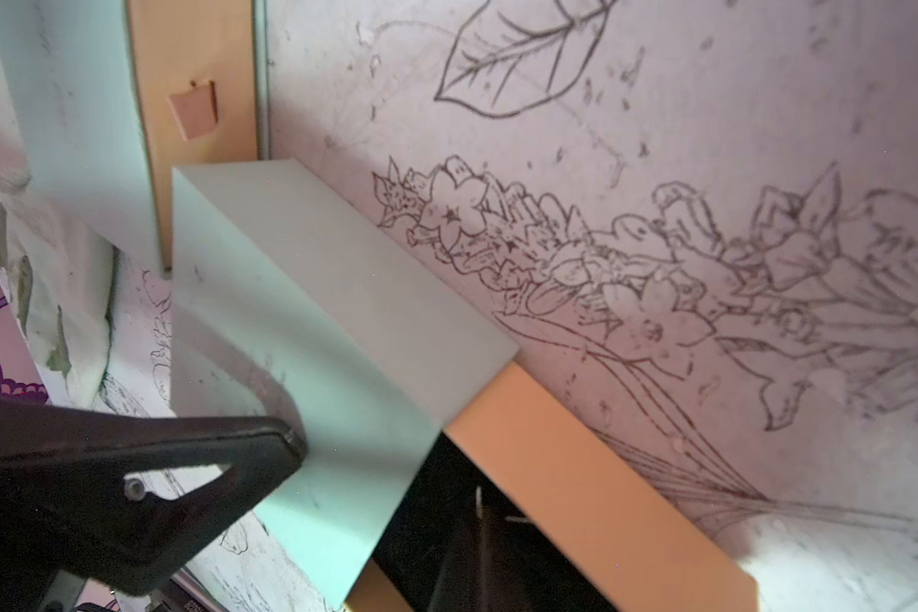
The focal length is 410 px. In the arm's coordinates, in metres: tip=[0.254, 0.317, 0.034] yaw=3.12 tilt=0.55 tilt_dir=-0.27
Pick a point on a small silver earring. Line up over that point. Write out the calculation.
Small silver earring: pixel (478, 500)
Going straight down, the gripper lands at: (528, 462)
Error right in the picture ≈ -0.002 m
Error up in the picture ≈ 0.007 m, ignoring height (the point only appears below the landing spot because of the viewpoint)
Picture right, in the arm's axes = (cos(yaw), sin(yaw)) = (cos(3.12), sin(3.12)) = (-1.000, 0.022)
Picture up, in the arm's axes = (-sin(yaw), cos(yaw)) = (-0.022, -1.000)
Move = error right * picture right + error up * picture up = -0.002 * (-1.000, 0.022) + 0.007 * (-0.022, -1.000) = (0.002, -0.007) m
Goal = tip + move = (0.254, 0.317) + (0.002, -0.007) = (0.256, 0.310) m
Length of the move = sqrt(0.002^2 + (-0.007)^2) = 0.007 m
Already lined up (within 0.02 m)? 0.007 < 0.02, so yes
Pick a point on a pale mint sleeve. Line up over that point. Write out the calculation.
Pale mint sleeve: pixel (317, 296)
Going straight down, the gripper lands at: (528, 462)
Error right in the picture ≈ -0.037 m
Error up in the picture ≈ 0.050 m
Picture right, in the arm's axes = (cos(yaw), sin(yaw)) = (cos(3.12), sin(3.12)) = (-1.000, 0.022)
Picture up, in the arm's axes = (-sin(yaw), cos(yaw)) = (-0.022, -1.000)
Move = error right * picture right + error up * picture up = -0.037 * (-1.000, 0.022) + 0.050 * (-0.022, -1.000) = (0.036, -0.051) m
Goal = tip + move = (0.254, 0.317) + (0.036, -0.051) = (0.290, 0.266) m
Length of the move = sqrt(0.036^2 + (-0.051)^2) = 0.062 m
Already lined up (within 0.02 m)? 0.062 >= 0.02, so no
